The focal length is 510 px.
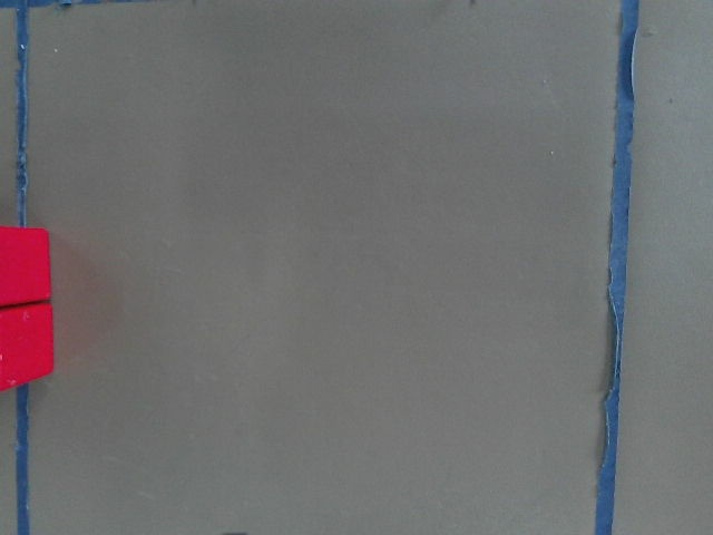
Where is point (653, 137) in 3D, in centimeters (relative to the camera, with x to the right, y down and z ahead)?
(17.4, -7.6, 30.4)

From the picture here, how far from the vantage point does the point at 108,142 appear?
35.1cm

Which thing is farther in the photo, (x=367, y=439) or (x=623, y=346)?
(x=367, y=439)

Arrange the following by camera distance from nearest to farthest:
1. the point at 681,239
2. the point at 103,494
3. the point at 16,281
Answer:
the point at 681,239, the point at 16,281, the point at 103,494

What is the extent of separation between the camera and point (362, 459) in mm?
337

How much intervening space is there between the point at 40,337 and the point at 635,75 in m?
0.417

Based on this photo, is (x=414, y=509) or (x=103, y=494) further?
(x=103, y=494)

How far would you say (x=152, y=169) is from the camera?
0.347 meters

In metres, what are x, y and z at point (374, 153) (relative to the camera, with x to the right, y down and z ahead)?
(0.011, -0.071, 0.327)

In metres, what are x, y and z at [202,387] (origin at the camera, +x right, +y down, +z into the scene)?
(-0.106, 0.082, 0.349)

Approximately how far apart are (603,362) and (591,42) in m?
0.192

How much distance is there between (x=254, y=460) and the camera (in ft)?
1.138

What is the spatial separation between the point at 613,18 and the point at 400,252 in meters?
0.187

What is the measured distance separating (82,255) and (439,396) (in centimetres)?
26.0

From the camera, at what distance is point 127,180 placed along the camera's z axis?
0.350 m

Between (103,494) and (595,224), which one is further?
(103,494)

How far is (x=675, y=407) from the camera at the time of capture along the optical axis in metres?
0.309

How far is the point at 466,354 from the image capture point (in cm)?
32.4

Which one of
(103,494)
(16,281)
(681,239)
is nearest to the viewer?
(681,239)

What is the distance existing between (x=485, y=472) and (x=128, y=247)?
27.8cm

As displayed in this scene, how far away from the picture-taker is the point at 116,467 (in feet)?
1.183

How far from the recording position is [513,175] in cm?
31.6

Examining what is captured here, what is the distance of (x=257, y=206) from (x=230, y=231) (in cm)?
2.5
